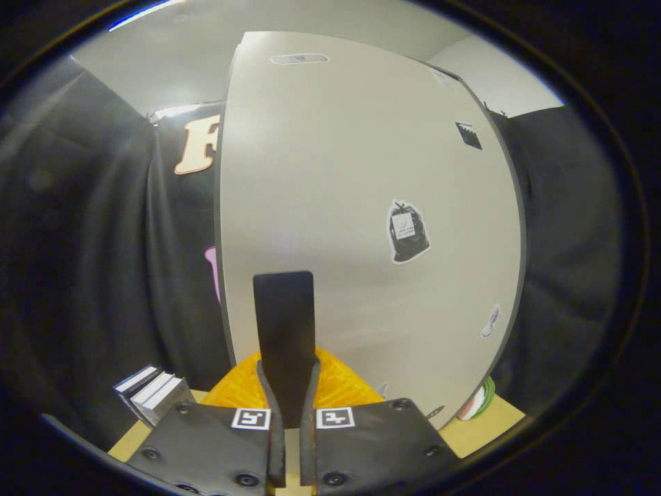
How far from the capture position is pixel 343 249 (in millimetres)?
156

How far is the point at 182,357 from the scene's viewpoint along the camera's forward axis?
1.797 feet

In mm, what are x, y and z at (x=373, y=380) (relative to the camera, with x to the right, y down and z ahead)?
(42, 128, 160)

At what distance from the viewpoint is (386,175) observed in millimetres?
164

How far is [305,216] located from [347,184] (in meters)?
0.041

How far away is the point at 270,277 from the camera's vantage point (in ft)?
0.369

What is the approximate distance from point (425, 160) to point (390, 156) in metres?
0.036

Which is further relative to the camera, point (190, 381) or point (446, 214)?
point (190, 381)

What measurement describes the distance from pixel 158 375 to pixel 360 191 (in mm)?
535

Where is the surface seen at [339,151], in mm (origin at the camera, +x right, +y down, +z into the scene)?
(10, -84, 158)

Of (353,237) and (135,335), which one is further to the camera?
(135,335)

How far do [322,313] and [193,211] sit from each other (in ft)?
2.077

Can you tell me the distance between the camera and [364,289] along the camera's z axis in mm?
159

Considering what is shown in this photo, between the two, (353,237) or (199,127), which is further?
(199,127)

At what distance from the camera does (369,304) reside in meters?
0.159

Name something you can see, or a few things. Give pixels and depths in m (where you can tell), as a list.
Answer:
- smaller dark sticker (469, 135)
- black cloth wall (76, 262)
- shoe cabinet door (358, 220): 0.159 m
- black sticker (407, 233): 0.167 m

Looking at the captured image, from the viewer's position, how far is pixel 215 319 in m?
0.580

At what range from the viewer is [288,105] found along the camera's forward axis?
15.2 cm
